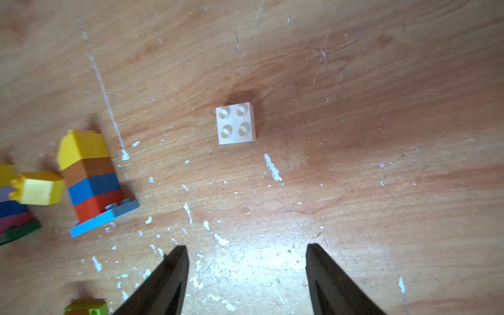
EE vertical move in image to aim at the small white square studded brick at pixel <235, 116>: Up.
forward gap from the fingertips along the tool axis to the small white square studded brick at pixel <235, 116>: 9.2 cm.
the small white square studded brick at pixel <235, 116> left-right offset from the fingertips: 1.1 cm to the left.
